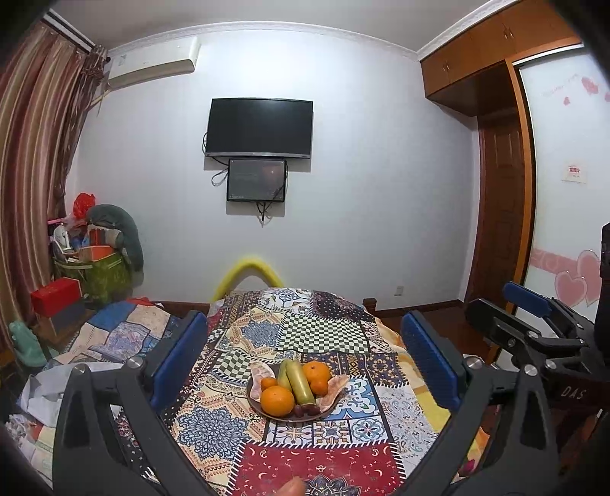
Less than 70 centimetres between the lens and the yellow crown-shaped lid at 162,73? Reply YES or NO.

yellow crown-shaped lid not visible

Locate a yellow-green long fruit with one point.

300,381

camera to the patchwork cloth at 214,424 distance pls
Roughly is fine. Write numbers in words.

thirty centimetres

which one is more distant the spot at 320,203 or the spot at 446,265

the spot at 446,265

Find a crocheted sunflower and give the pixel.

no crocheted sunflower in this image

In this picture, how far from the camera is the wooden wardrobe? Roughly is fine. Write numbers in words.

one hundred forty-nine centimetres

